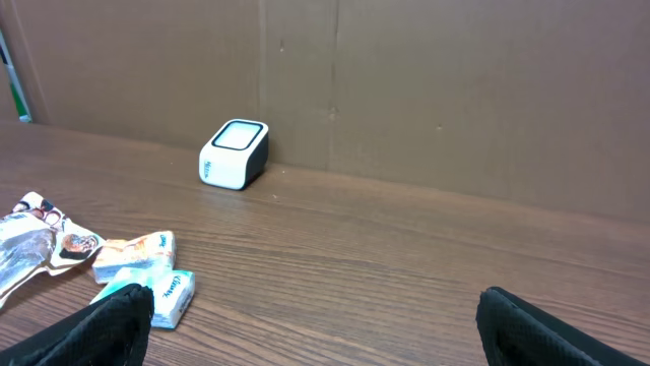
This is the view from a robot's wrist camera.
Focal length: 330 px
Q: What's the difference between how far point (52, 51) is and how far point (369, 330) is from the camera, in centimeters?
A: 47.4 centimeters.
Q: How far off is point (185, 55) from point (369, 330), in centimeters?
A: 61.2 centimeters.
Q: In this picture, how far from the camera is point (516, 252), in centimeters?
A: 43.8 centimeters.
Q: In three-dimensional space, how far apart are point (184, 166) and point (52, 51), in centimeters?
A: 49.9 centimeters.
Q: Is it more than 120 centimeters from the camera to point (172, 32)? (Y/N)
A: N.
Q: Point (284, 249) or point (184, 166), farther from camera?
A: Point (184, 166).
